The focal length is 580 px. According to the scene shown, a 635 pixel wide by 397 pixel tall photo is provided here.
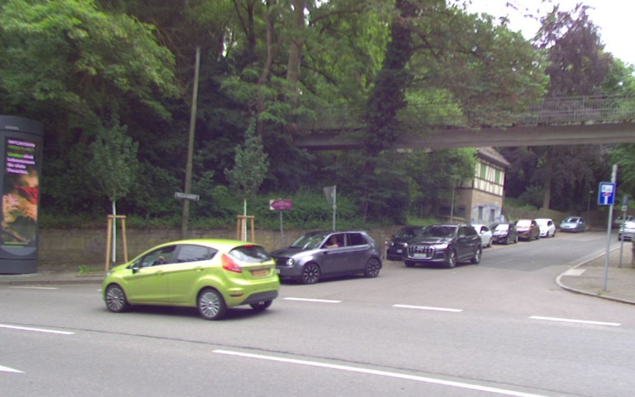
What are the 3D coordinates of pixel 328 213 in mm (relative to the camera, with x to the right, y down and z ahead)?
(549, 693, 26944)

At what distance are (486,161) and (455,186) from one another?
5214mm

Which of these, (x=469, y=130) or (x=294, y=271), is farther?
(x=469, y=130)

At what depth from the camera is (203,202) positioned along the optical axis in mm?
24888

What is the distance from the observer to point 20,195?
1861cm

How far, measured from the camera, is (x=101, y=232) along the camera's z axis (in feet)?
76.4

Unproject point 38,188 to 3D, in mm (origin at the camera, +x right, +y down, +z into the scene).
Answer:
(-8882, -273, 19046)

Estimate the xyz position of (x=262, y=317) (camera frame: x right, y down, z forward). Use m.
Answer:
(-1.03, 2.17, 10.89)

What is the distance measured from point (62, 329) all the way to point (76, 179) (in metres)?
14.1

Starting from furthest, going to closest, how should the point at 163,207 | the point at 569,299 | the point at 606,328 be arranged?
1. the point at 163,207
2. the point at 569,299
3. the point at 606,328

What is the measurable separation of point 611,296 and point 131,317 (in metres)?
11.9

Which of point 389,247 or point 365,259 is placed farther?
point 389,247

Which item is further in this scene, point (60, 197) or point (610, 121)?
point (610, 121)

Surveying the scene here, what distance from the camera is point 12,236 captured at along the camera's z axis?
18.4 meters

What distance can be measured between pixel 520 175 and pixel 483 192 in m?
24.4

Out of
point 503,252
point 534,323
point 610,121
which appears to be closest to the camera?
point 534,323

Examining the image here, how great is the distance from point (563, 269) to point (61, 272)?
20074 millimetres

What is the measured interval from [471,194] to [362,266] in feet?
90.0

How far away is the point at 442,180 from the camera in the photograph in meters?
38.8

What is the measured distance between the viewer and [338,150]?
34.5m

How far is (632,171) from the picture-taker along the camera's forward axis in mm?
56435

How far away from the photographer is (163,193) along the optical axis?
24.8 meters

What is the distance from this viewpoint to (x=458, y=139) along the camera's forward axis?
3182 centimetres
